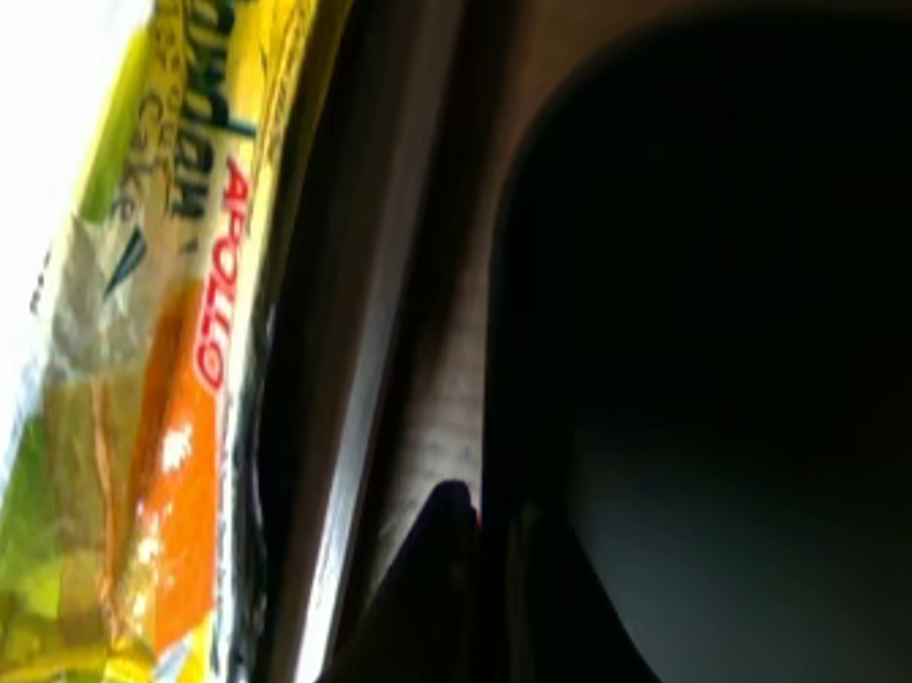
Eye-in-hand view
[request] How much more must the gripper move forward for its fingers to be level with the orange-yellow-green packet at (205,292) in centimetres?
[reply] 3.0 centimetres.
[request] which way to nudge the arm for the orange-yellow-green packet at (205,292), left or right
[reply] Left.
